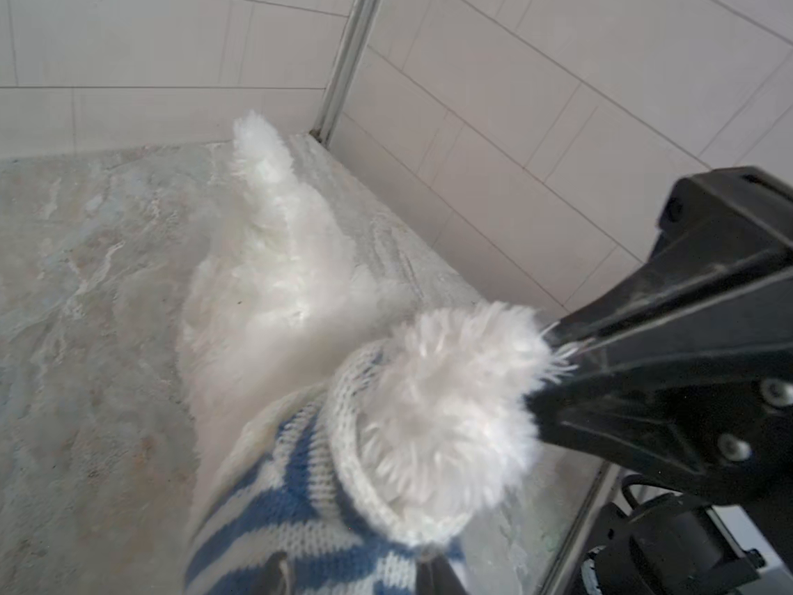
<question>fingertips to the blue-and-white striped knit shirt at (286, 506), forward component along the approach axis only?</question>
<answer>0.022 m</answer>
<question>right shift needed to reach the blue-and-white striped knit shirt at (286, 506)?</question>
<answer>No</answer>
